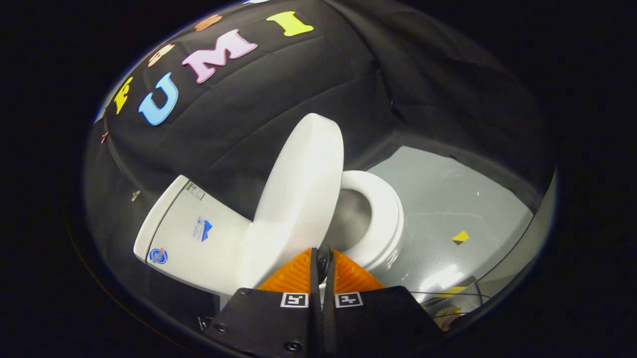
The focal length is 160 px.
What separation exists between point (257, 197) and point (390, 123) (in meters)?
0.957

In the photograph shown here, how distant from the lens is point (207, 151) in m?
0.686

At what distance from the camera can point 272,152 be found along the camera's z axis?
801 mm

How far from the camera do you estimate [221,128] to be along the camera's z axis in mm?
645

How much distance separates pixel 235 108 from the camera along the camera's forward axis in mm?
610

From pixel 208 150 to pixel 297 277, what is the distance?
0.879m

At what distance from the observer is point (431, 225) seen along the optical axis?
0.486m

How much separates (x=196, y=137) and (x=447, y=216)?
120.4cm

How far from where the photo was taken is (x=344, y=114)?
771 mm

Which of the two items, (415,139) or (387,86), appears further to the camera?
(415,139)

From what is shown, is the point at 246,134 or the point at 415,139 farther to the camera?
the point at 415,139

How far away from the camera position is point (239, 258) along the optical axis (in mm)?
370

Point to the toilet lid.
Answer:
(298, 194)

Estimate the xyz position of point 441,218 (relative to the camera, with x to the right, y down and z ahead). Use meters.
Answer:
(0.442, 0.139, 0.482)

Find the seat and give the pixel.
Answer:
[385, 219]

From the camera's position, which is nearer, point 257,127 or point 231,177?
point 257,127

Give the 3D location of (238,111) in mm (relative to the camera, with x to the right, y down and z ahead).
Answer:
(-404, -405, 622)

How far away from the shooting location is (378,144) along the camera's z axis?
925mm

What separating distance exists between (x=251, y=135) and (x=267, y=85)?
30.0 centimetres
